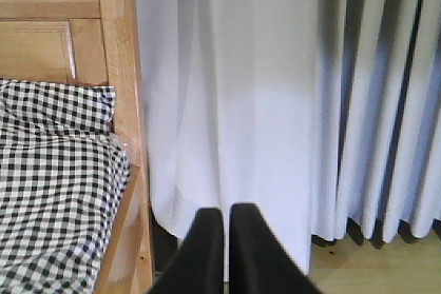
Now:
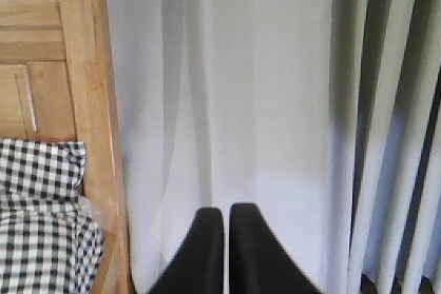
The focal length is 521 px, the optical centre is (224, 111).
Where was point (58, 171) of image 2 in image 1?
[93, 109]
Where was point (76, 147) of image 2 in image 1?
[107, 90]
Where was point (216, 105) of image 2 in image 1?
[222, 58]
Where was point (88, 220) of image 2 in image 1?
[117, 149]
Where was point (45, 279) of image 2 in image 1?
[89, 180]
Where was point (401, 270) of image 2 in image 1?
[382, 212]
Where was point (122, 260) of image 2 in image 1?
[144, 190]
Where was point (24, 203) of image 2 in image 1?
[67, 132]
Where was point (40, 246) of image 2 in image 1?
[84, 158]
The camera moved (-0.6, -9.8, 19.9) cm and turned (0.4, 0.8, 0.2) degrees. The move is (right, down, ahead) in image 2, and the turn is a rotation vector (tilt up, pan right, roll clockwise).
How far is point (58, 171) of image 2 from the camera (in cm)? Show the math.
Match in image 1: (93, 109)
Lens distortion: small
With the camera's turn undone = (93, 109) rotated by (-0.4, -0.8, -0.2) degrees = (85, 113)
Parallax in y = 113 - 171 = -58 px
Pixels from centre = 113 - 111 = 2 px
Depth = (focal length * move down - pixels from centre * move ahead) / parallax = (521 * (-9.8) - 2 * 19.9) / (-58) = (-5105.8 - 39.8) / (-58) = -5145.6 / (-58) = 88.7 cm
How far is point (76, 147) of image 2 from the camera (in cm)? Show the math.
Match in image 1: (107, 90)
Lens distortion: small
With the camera's turn undone = (107, 90) rotated by (-0.4, -0.8, -0.2) degrees = (99, 94)
Parallax in y = 94 - 147 = -53 px
Pixels from centre = 94 - 111 = -17 px
Depth = (focal length * move down - pixels from centre * move ahead) / parallax = (521 * (-9.8) - (-17) * 19.9) / (-53) = (-5105.8 - (-338.3)) / (-53) = -4767.5 / (-53) = 90.0 cm
